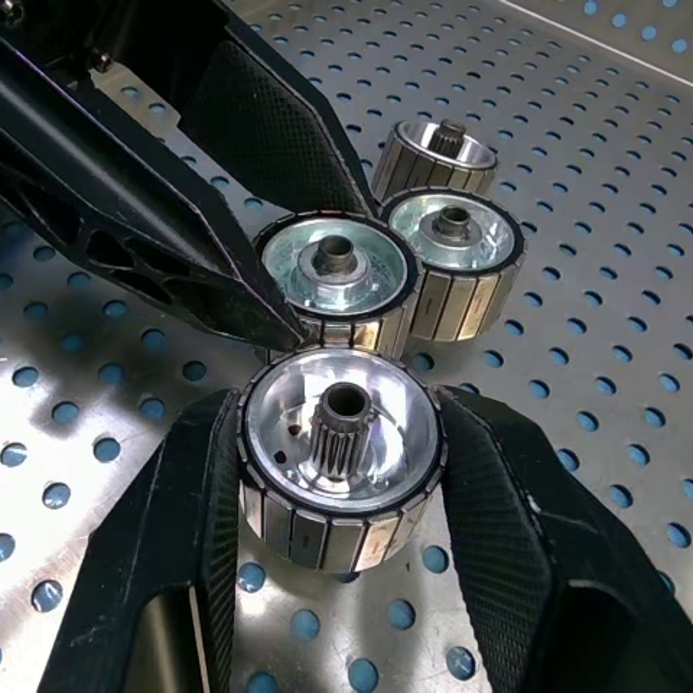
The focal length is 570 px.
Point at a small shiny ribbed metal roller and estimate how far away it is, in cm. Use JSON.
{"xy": [425, 155], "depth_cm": 16.7}
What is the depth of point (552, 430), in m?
0.151
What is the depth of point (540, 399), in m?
0.156
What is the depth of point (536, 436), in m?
0.078
